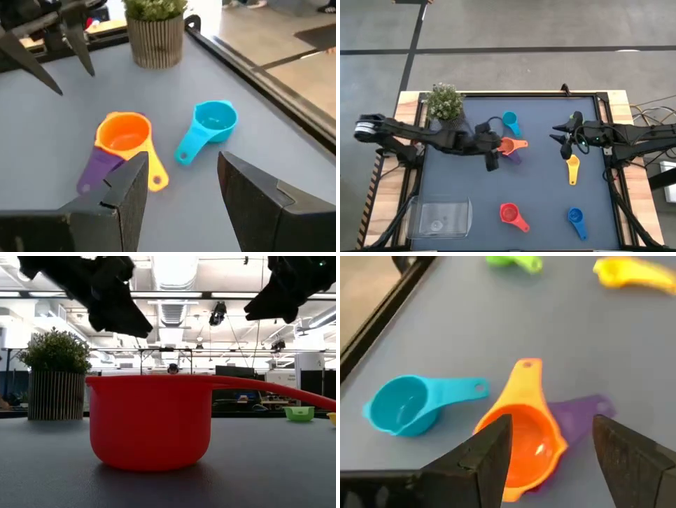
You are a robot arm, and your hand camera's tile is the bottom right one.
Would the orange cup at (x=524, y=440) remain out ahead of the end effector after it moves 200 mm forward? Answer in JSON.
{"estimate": false}

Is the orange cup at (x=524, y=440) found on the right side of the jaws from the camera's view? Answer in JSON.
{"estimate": false}

